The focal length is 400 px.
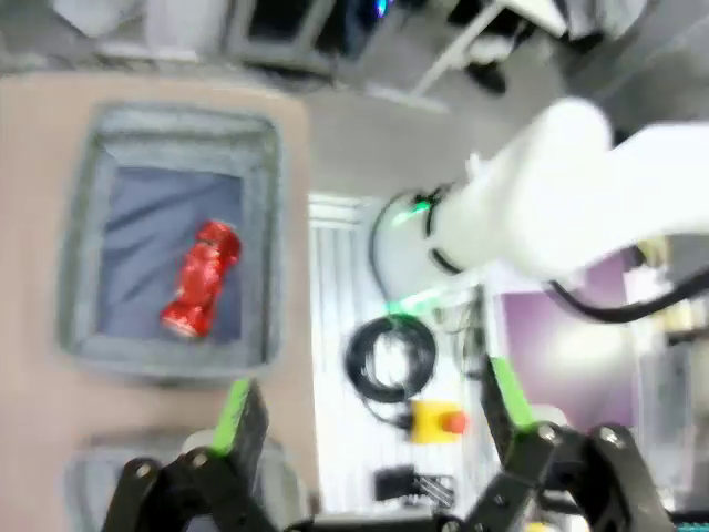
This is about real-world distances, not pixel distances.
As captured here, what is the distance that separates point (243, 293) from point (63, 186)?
259 mm

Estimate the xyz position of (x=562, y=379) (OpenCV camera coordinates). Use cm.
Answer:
(40.3, 20.9, 69.1)

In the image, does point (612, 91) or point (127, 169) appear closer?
point (127, 169)

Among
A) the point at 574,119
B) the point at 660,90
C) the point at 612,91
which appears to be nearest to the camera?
the point at 574,119

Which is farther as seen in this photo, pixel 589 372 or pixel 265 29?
pixel 265 29

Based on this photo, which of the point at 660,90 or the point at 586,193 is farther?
the point at 660,90

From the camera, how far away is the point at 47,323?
0.341 meters

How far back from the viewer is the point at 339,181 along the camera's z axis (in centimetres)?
160.5

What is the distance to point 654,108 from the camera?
6.564ft

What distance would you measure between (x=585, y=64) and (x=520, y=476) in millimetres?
3412

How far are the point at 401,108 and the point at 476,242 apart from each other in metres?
1.596

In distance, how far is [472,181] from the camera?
49.4 cm

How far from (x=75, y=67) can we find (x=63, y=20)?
34.6 cm

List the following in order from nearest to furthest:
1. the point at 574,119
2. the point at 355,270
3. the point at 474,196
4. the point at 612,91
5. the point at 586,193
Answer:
1. the point at 586,193
2. the point at 574,119
3. the point at 474,196
4. the point at 355,270
5. the point at 612,91

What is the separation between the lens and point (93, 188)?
386 millimetres

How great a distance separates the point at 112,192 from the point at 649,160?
0.581 meters

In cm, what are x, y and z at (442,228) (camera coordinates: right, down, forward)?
(11.9, -5.8, 53.3)

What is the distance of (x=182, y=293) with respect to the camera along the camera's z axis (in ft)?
1.244

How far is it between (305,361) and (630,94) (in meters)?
2.931

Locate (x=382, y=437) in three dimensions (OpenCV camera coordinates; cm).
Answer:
(4.6, 27.1, 62.1)

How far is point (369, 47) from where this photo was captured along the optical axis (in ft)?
5.163

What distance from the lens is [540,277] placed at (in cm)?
40.4

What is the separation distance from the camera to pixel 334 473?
56.8cm
